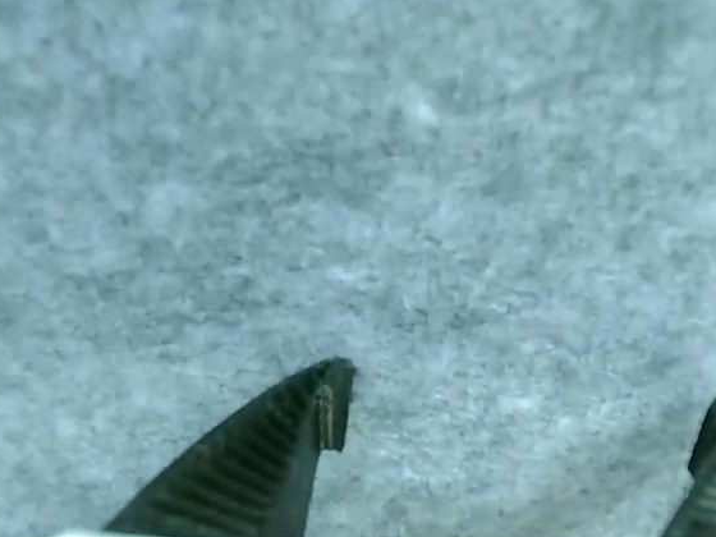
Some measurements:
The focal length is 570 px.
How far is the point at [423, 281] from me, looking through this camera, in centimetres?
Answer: about 11.0 centimetres
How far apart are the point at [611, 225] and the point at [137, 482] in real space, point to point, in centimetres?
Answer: about 10.9 centimetres
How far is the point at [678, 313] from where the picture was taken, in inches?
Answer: about 4.3 inches
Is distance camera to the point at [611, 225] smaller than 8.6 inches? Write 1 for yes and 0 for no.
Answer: 1
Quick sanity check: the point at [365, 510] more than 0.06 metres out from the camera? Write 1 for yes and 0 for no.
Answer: 1
